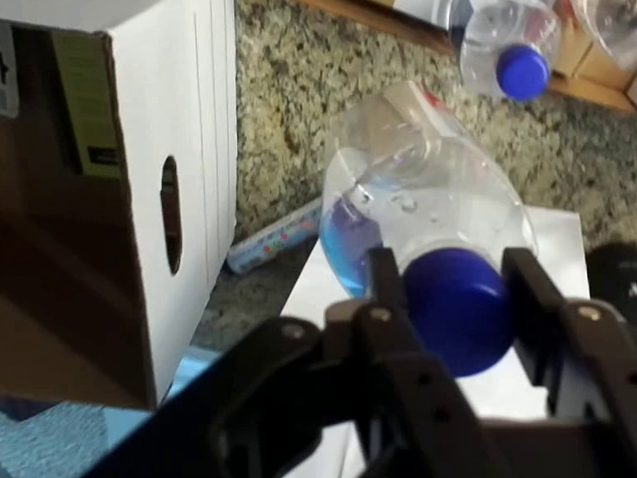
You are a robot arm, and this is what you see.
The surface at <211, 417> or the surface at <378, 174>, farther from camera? the surface at <378, 174>
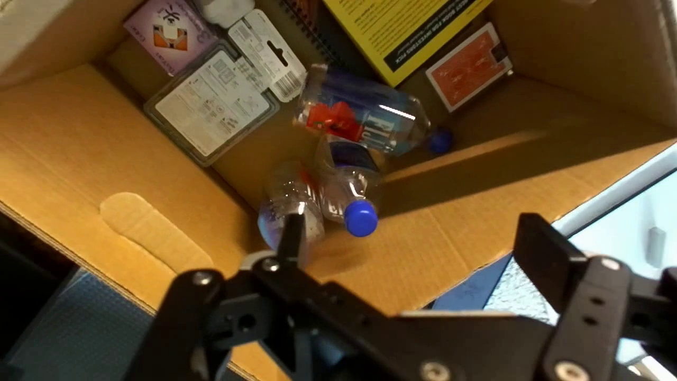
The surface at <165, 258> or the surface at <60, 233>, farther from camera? the surface at <165, 258>
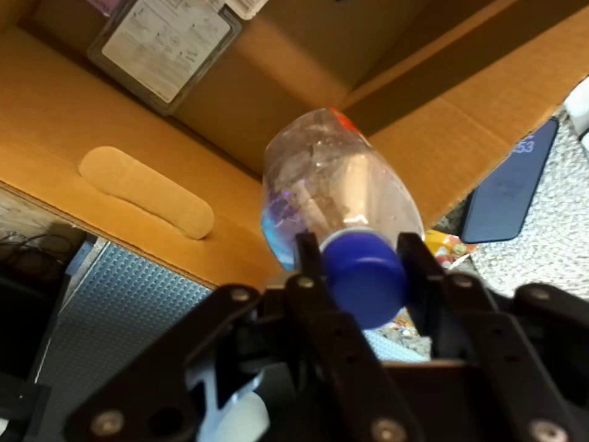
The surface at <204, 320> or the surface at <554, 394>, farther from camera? the surface at <204, 320>
